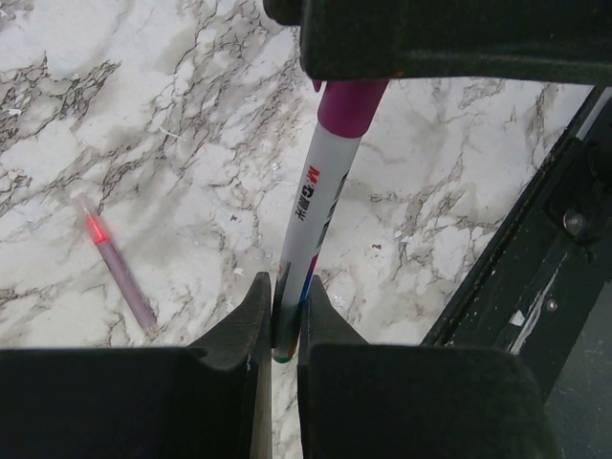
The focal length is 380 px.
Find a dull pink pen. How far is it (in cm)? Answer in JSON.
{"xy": [98, 233], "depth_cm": 29.7}
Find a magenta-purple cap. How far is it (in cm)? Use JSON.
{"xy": [349, 102], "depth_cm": 7.4}
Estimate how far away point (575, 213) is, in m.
0.415
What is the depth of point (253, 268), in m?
0.331
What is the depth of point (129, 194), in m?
0.314
